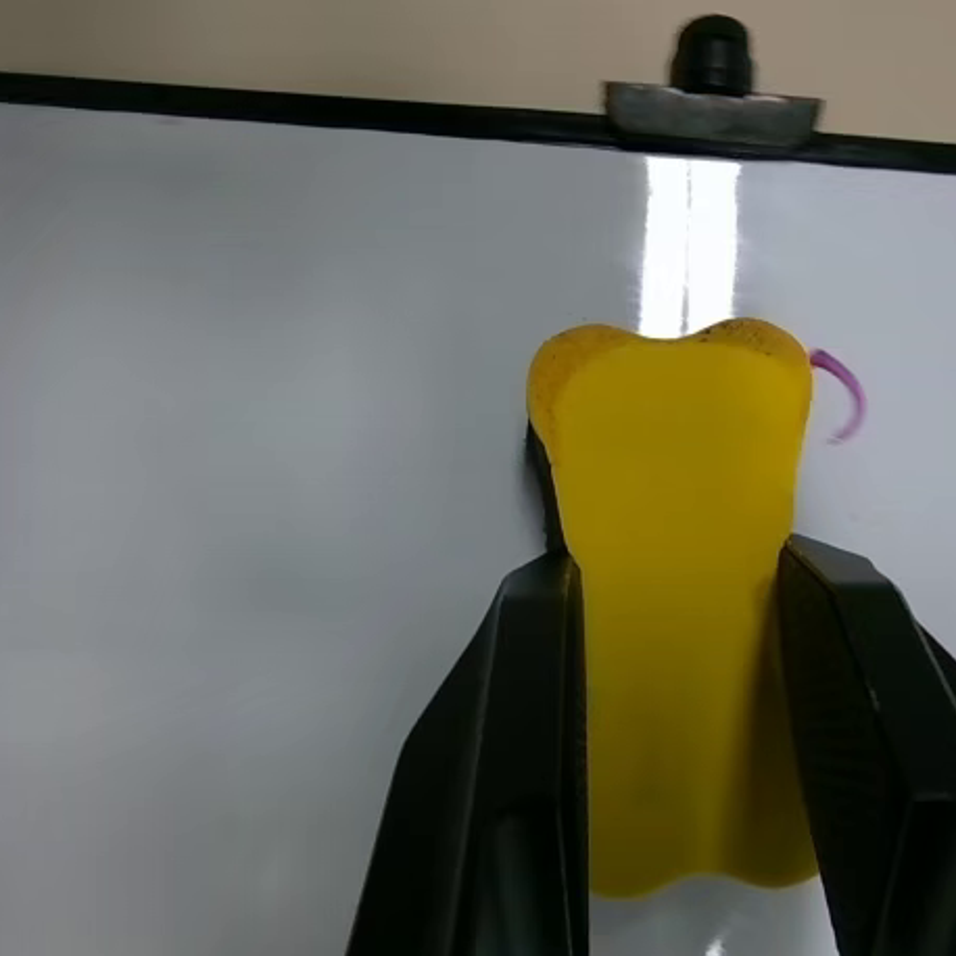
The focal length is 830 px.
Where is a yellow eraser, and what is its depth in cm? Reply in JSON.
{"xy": [673, 566], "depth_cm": 9.5}
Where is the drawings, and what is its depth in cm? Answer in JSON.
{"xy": [858, 399], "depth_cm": 12.3}
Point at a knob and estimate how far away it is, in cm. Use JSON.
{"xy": [710, 53], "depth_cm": 12.0}
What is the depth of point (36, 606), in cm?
11.3
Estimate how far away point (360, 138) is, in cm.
12.0
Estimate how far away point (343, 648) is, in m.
0.114
